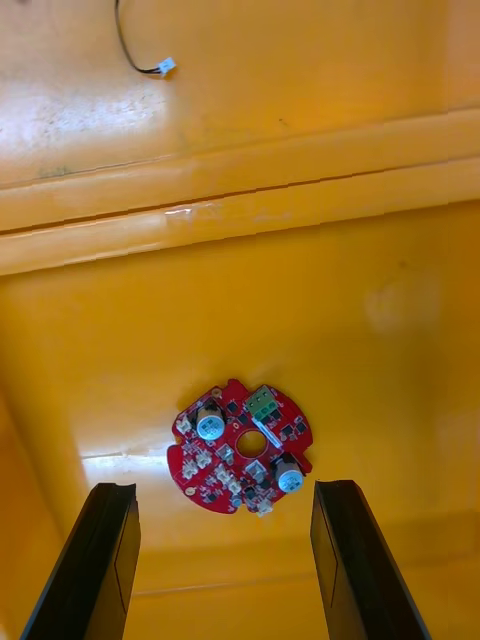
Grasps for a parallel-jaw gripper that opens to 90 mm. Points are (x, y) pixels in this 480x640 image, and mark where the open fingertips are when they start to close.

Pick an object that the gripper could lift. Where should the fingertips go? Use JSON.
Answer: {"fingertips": [[162, 470], [258, 381]]}

